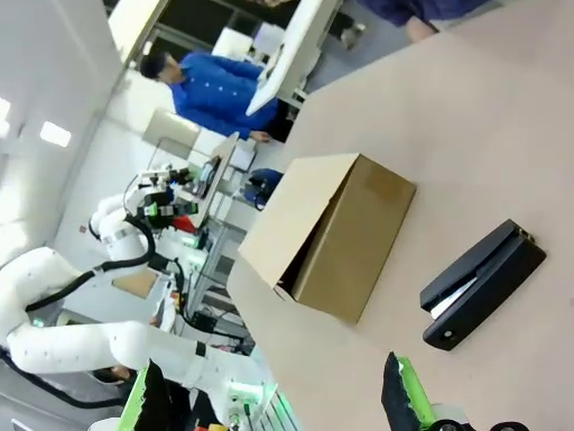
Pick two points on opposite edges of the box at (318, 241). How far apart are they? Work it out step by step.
True span ≈ 18.1 cm
Endpoints: (291, 300), (360, 154)
Span in pixels = sqrt((360 - 291)^2 + (300 - 154)^2) = 161 px
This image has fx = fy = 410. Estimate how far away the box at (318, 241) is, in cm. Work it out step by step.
Distance from the camera = focal length * true span / span in pixels = 410 * 18.1 / 161 = 46.1 cm
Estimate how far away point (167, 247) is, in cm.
251.9
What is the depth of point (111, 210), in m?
1.035
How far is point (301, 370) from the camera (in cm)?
55.9
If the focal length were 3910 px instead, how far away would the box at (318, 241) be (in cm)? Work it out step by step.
Distance from the camera = focal length * true span / span in pixels = 3910 * 18.1 / 161 = 439.6 cm
